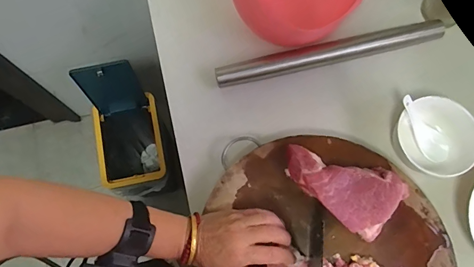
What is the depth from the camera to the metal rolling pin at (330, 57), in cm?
56.6
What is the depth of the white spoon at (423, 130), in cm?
51.4
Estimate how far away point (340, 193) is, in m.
0.445
